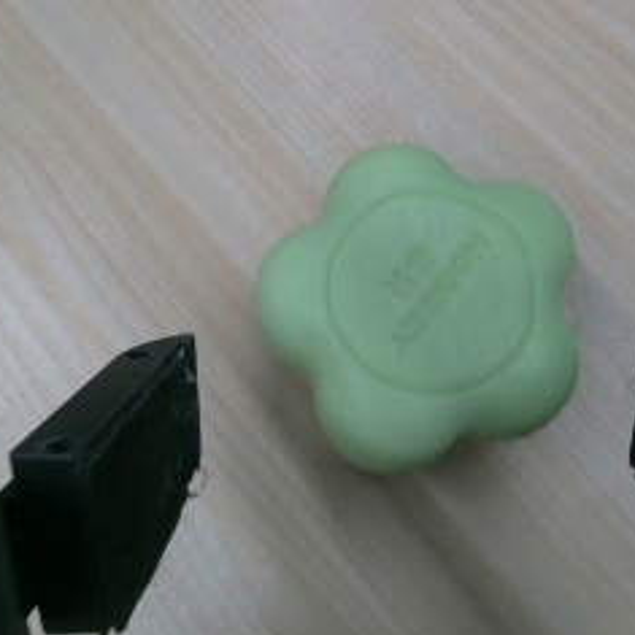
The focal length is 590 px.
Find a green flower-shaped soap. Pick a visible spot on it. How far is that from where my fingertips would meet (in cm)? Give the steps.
Where the fingertips would meet: at (404, 358), depth ≈ 11.2 cm
Green flower-shaped soap: at (409, 290), depth ≈ 10.8 cm
Ahead = object depth - fingertip depth = 10.8 - 11.2 = -0.4 cm
Right of the fingertips ≈ 0.1 cm
Down from the fingertips ≈ -1.3 cm
Distance = √(ahead² + right² + down²) = √((-0.4)² + 0.1² + (-1.3)²) = 1.4 cm
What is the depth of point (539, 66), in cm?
15.8
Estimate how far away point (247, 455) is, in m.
0.14
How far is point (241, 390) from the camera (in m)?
0.14
